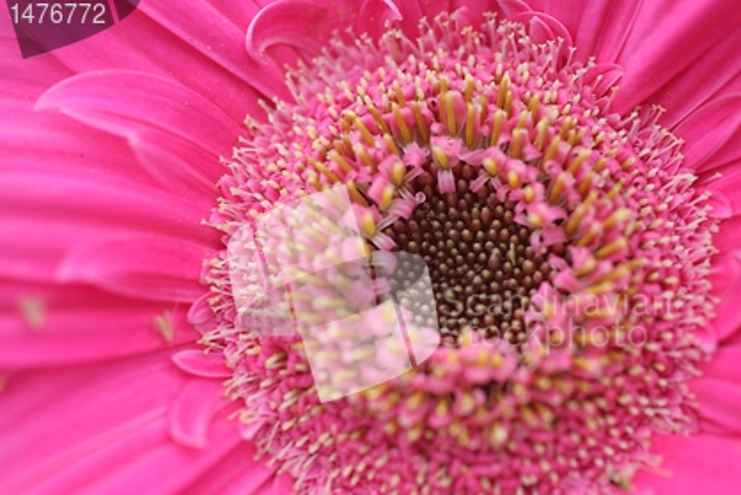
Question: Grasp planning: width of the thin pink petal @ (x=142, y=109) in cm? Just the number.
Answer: 0.4

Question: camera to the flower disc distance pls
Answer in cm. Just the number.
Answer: 8.1

